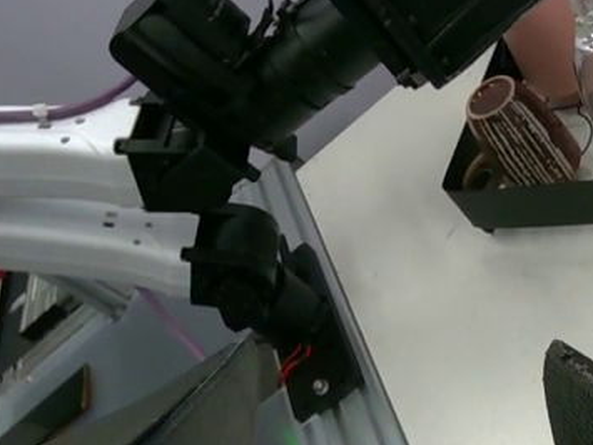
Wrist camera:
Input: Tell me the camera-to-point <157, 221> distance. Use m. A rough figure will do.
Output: 0.53
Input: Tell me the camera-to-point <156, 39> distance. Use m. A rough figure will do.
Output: 0.39
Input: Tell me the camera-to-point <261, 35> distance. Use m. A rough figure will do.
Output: 0.41
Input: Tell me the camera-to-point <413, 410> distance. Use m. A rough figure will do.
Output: 0.49
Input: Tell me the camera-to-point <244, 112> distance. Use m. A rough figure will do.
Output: 0.42
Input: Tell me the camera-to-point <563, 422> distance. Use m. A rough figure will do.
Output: 0.12
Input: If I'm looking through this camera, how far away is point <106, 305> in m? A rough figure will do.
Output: 0.87
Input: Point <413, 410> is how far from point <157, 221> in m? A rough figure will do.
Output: 0.24
